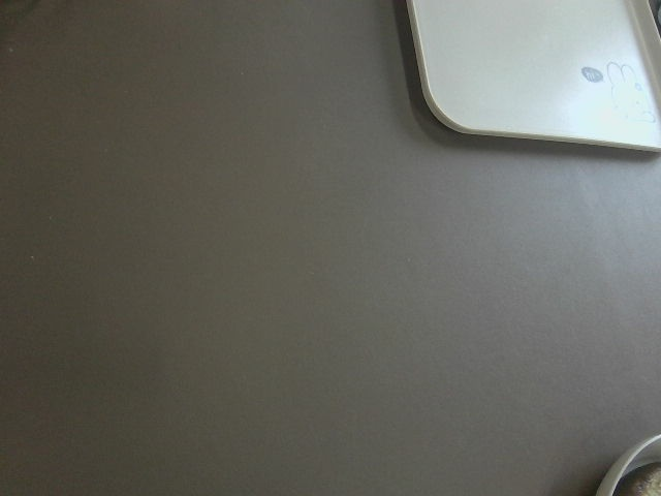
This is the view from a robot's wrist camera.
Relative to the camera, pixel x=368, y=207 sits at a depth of 32.8cm.
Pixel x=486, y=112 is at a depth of 39.2cm.
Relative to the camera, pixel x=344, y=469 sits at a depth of 27.5cm.
